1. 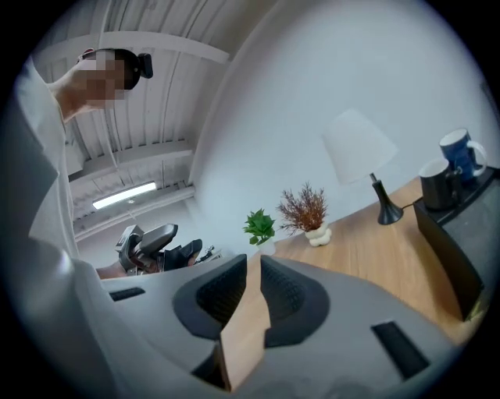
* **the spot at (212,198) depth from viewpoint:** 251 cm.
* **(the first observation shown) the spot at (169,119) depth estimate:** 156 cm.
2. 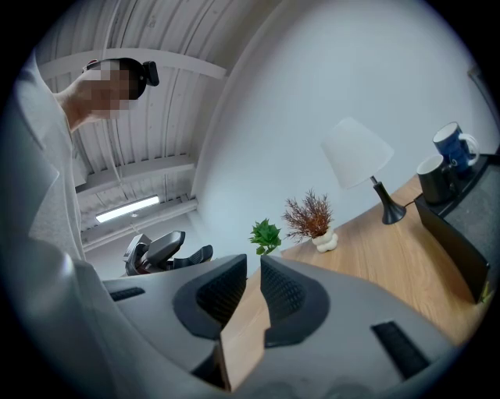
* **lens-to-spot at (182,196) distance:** 353 cm.
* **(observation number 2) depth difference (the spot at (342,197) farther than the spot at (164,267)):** 66 cm.
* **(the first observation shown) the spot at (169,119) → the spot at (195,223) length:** 296 cm.
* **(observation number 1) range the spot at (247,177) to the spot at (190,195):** 260 cm.
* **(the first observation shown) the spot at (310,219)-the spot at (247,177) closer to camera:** The spot at (310,219).
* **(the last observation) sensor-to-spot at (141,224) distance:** 249 cm.
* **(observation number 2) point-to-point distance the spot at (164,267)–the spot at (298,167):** 114 cm.
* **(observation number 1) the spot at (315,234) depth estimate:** 44 cm.
